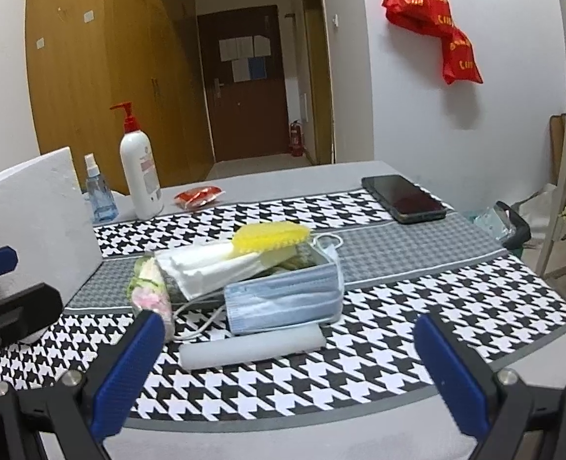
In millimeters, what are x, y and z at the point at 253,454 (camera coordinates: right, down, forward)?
(-18, 130, 139)

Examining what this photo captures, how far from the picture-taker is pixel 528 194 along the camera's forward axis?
1.497 m

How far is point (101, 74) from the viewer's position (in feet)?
3.845

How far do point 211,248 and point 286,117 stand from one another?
3.761 metres

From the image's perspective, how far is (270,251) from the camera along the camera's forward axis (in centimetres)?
26.8

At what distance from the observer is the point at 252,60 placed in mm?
3365

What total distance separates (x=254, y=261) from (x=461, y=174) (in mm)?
1572

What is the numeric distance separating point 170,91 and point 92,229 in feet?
7.478

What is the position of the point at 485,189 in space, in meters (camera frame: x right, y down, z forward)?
(1.185, -0.234, 1.468)

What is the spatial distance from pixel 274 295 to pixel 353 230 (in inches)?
6.78

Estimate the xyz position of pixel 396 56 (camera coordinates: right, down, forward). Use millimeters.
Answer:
(522, -801, 1149)

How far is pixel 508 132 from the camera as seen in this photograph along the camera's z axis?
4.320ft

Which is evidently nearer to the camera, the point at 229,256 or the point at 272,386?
the point at 272,386

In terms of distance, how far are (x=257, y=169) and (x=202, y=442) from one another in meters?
3.371

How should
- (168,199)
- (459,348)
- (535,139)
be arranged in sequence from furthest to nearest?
(535,139) > (168,199) > (459,348)

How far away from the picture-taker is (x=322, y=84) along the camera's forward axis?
2.539 m

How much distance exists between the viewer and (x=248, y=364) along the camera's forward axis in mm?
203

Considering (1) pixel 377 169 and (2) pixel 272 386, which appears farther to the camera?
(1) pixel 377 169

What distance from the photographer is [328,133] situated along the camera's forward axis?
274.0 cm

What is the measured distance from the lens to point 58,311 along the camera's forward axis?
0.332ft

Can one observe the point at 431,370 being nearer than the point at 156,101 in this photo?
Yes

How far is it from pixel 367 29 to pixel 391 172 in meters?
0.969

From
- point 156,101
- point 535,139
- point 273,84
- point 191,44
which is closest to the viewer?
point 535,139
